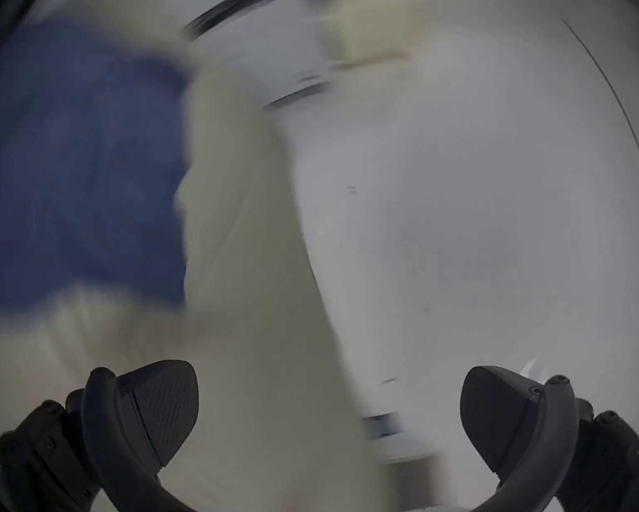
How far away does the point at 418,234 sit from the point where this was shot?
1005 millimeters

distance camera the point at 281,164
1052 millimeters

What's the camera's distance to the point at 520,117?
774 millimeters

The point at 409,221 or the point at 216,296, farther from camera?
The point at 409,221

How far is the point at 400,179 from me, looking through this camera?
1015 millimeters

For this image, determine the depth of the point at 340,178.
1095 millimeters

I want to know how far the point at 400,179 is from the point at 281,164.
563 millimeters

